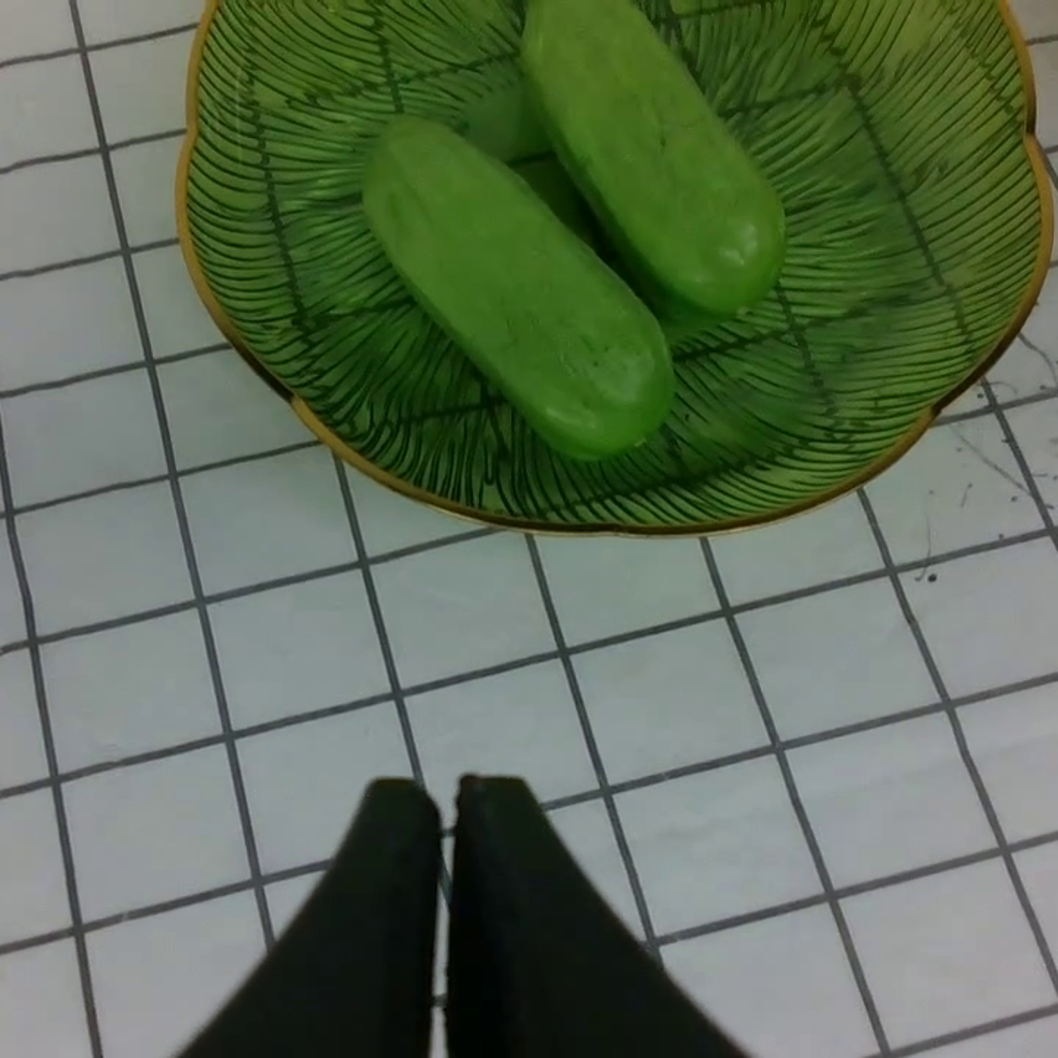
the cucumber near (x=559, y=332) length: 4.5 inches
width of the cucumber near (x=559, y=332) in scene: 1.6 inches
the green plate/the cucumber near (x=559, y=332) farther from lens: The green plate
